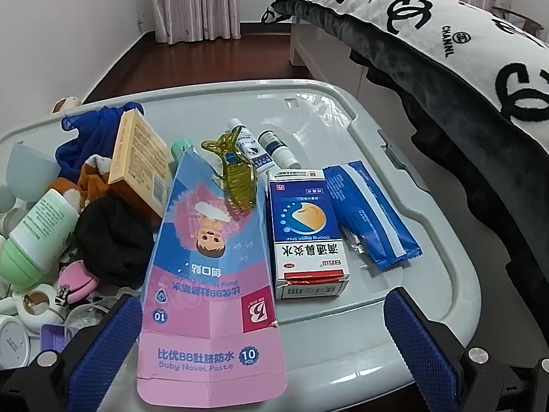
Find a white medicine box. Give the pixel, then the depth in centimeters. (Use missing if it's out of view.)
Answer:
column 306, row 235, 22 cm
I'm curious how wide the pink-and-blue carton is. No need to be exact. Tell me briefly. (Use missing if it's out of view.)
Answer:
8 cm
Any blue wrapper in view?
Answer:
yes
